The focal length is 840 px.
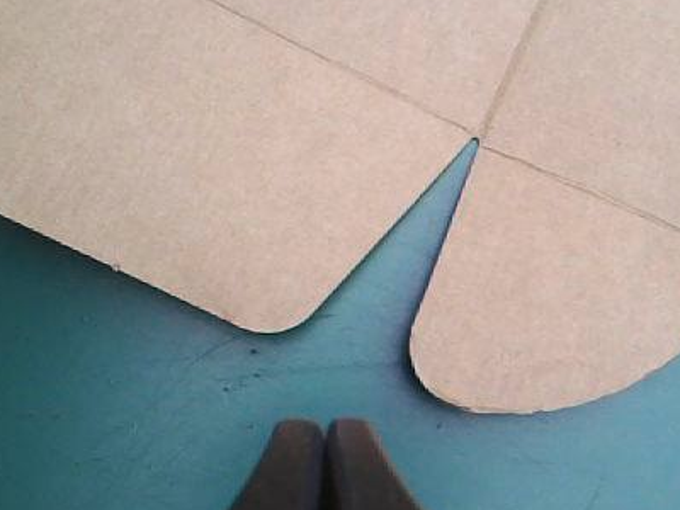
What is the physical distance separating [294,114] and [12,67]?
95mm

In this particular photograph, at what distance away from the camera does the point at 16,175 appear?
273mm

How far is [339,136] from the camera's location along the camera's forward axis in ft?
0.924

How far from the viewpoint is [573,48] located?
0.292 metres

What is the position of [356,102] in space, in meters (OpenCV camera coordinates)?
(0.005, -0.051, 0.284)

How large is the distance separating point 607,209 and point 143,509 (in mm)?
182

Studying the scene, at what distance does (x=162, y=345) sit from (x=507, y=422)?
0.384 feet

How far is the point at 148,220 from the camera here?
0.274 m

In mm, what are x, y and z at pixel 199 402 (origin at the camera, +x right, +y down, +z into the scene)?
(-46, 49, 276)

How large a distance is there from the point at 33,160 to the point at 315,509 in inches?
8.34

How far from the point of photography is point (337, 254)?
277mm

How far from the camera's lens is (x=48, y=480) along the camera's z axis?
0.884 ft

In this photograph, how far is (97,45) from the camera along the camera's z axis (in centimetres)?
28.1

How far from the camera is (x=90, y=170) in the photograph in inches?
10.81

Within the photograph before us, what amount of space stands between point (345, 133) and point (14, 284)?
0.122 m

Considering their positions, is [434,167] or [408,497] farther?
[434,167]

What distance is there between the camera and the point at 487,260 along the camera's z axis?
28.1 centimetres

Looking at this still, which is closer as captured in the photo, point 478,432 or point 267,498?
point 267,498

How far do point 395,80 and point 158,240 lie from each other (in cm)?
9.6

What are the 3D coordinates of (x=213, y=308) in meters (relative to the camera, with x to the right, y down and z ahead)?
(-0.041, 0.017, 0.272)

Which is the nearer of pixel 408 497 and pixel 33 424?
pixel 408 497
